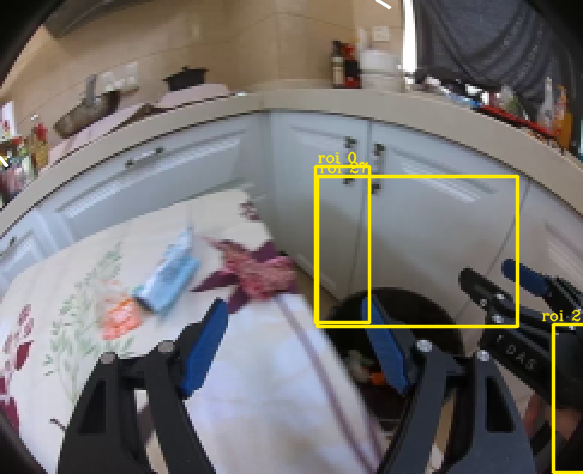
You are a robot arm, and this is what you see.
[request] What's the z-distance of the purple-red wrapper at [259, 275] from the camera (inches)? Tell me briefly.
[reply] Close to 7.7 in.
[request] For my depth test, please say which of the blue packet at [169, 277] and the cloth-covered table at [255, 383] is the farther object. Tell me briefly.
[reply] Probably the blue packet.
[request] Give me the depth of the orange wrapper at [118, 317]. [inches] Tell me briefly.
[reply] Somewhere near 6.7 in.
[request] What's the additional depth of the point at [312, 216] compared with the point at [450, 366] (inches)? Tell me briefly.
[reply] 26.4 in farther.
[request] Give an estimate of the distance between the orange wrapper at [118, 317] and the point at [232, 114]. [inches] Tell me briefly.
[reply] Around 24.5 in.
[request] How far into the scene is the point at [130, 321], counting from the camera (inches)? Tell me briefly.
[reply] It's roughly 7.0 in from the lens.
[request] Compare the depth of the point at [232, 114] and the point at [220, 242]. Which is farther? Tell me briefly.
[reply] Probably the point at [232, 114].
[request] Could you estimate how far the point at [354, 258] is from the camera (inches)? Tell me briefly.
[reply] Roughly 25.8 in from the viewpoint.
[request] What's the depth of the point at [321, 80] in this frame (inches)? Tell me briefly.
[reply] It's about 29.8 in away.
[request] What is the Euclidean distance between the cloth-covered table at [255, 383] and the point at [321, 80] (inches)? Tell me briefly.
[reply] About 40.2 in, straight-line.
